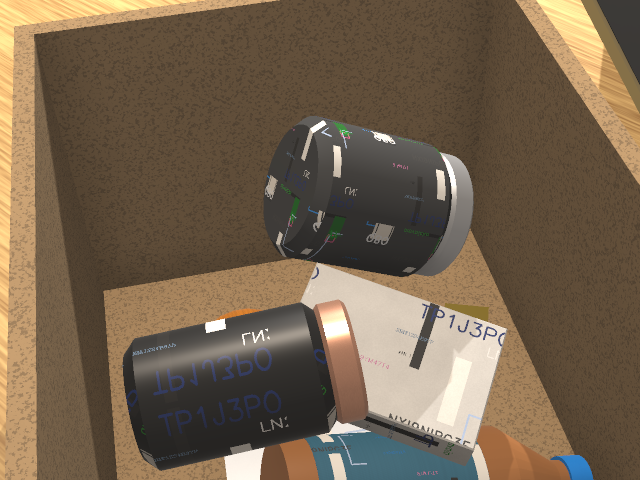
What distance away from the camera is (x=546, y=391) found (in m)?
0.65

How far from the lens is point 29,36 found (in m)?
0.57

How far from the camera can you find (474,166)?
718 millimetres

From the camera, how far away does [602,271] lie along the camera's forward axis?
52.5 cm

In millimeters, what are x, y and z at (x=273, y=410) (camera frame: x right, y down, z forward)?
(-21, 77, 452)

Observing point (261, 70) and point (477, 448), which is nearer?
point (477, 448)

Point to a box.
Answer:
(416, 363)

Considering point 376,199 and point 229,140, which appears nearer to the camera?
point 376,199

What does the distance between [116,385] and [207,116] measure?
188 millimetres

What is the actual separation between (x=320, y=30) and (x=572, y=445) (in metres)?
0.30

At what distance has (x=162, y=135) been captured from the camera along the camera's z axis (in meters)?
0.64

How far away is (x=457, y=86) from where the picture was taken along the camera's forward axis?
66.5cm

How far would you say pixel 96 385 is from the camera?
58.8cm

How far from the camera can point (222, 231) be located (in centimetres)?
71.1

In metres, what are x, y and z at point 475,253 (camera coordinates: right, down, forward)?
(0.115, 0.010, 0.742)

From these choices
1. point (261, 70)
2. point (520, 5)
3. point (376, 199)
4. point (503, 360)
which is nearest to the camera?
point (376, 199)

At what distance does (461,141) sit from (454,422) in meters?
0.25

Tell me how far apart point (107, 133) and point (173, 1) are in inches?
16.60
